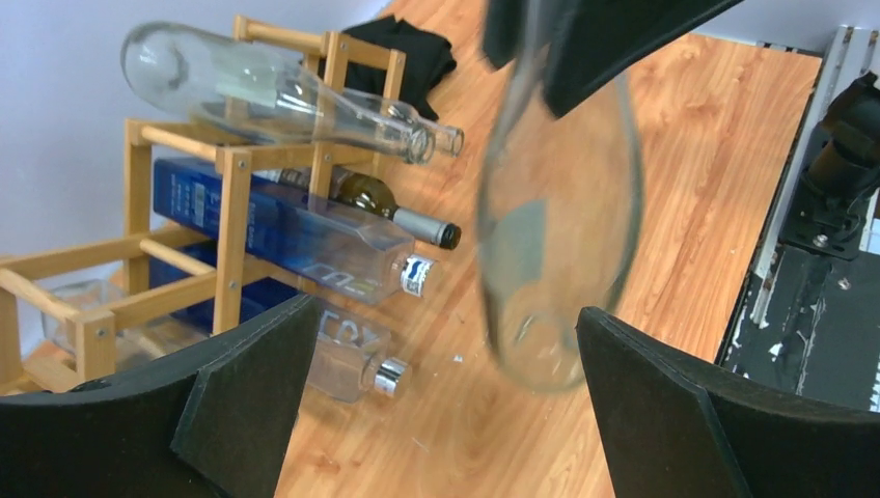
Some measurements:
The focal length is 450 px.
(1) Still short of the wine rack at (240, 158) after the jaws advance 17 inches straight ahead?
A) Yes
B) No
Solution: B
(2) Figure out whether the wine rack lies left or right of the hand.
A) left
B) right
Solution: A
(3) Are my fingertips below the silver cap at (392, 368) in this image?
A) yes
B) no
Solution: B
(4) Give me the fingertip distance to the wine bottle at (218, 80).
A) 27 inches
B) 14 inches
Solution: B
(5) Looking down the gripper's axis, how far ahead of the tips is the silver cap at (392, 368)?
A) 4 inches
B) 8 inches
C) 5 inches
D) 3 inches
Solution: A
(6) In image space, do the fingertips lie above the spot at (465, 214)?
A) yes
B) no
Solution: B
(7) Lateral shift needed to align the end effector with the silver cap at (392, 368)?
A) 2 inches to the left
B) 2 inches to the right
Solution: A
